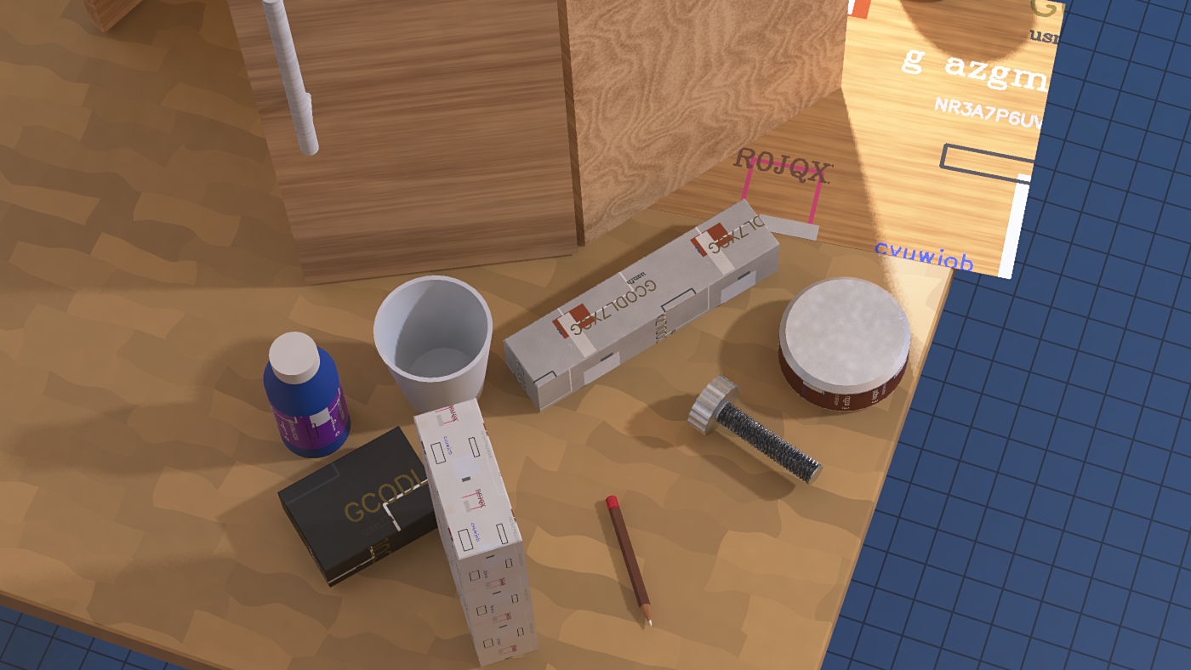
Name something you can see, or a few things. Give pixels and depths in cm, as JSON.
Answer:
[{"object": "can", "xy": [844, 343], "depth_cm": 174.3}, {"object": "box", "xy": [361, 506], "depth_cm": 171.1}]

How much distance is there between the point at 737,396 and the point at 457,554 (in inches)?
11.53

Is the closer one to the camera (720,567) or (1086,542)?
(720,567)

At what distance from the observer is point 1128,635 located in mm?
2503

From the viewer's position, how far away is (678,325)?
70.19 inches

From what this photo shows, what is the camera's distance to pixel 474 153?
1.683m

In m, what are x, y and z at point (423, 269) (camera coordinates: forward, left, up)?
(1.811, 0.116, 0.044)

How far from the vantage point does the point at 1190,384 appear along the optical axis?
8.579ft

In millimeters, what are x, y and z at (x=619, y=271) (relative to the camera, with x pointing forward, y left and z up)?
(1768, -16, 41)

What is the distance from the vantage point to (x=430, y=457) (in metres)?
1.557

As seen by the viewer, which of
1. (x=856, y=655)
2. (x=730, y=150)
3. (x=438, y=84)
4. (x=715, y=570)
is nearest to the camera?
(x=438, y=84)

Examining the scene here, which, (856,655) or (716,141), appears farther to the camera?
(856,655)

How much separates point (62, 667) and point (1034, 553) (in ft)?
3.009

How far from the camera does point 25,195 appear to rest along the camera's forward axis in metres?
1.853

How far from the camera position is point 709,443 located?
1.753 meters

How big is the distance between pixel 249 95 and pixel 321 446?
11.19 inches

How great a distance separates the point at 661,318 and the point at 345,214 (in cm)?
21.5

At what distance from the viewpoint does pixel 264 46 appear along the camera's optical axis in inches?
61.02
